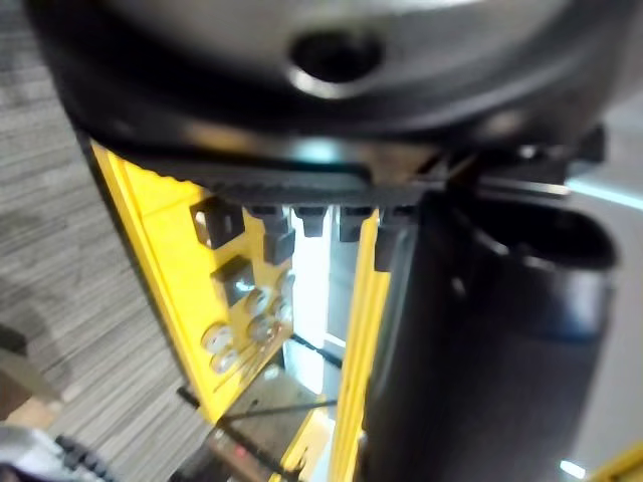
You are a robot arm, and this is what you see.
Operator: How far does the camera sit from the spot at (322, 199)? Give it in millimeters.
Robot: 79
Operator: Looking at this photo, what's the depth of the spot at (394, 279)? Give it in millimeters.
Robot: 62
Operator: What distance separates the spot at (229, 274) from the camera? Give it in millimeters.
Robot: 930
